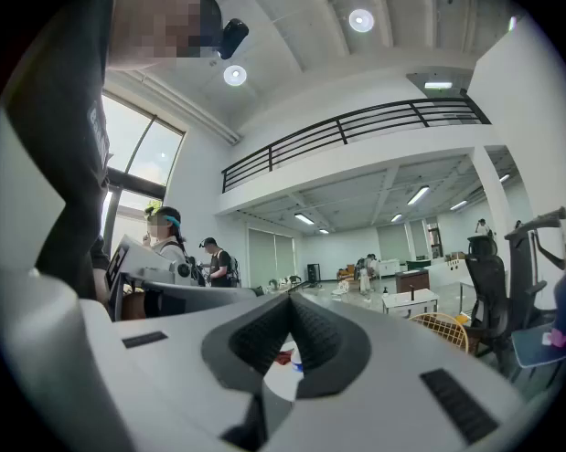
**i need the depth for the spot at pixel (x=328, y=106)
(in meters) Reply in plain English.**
2.3 m or so.

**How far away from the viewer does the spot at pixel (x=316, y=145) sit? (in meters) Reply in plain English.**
It's roughly 2.4 m from the lens.

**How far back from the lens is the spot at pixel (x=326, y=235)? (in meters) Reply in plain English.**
Approximately 6.1 m.

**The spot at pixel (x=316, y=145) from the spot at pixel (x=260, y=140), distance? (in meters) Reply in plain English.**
approx 1.7 m

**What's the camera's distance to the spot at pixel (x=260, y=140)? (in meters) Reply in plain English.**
The depth is 3.2 m.

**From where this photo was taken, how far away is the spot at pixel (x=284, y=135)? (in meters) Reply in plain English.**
I'd say 2.8 m.

